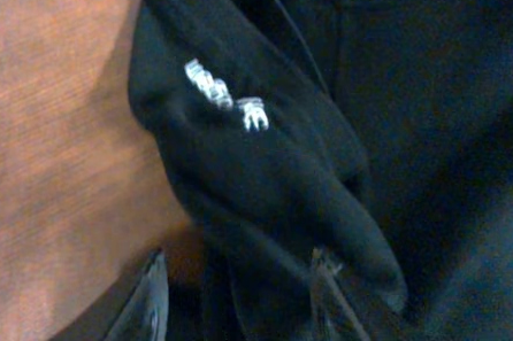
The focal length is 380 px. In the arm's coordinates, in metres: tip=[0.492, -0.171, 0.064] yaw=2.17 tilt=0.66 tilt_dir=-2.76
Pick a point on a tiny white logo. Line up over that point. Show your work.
Tiny white logo: pixel (213, 87)
Spot straight below the gripper: (216, 244)
Offset right in the picture ≈ -0.003 m
Offset up in the picture ≈ 0.065 m
Picture right, in the arm's axes = (cos(yaw), sin(yaw)) = (cos(2.17), sin(2.17)) = (-0.564, 0.826)
Picture up, in the arm's axes = (-sin(yaw), cos(yaw)) = (-0.826, -0.564)
Move = offset right · picture right + offset up · picture up = -0.003 · (-0.564, 0.826) + 0.065 · (-0.826, -0.564) = (-0.052, -0.039) m
Goal = tip + move = (0.492, -0.171) + (-0.052, -0.039) = (0.440, -0.210) m
Length of the move = √((-0.052)² + (-0.039)²) = 0.065 m
Already lined up (within 0.02 m)? 0.065 ≥ 0.02, so no
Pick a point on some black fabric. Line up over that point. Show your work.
Black fabric: pixel (436, 66)
Spot straight below the gripper: (216, 244)
Offset right in the picture ≈ 0.118 m
Offset up in the picture ≈ 0.090 m
Picture right, in the arm's axes = (cos(yaw), sin(yaw)) = (cos(2.17), sin(2.17)) = (-0.564, 0.826)
Picture up, in the arm's axes = (-sin(yaw), cos(yaw)) = (-0.826, -0.564)
Move = offset right · picture right + offset up · picture up = 0.118 · (-0.564, 0.826) + 0.090 · (-0.826, -0.564) = (-0.141, 0.047) m
Goal = tip + move = (0.492, -0.171) + (-0.141, 0.047) = (0.351, -0.124) m
Length of the move = √((-0.141)² + 0.047²) = 0.149 m
Already lined up (within 0.02 m)? 0.149 ≥ 0.02, so no
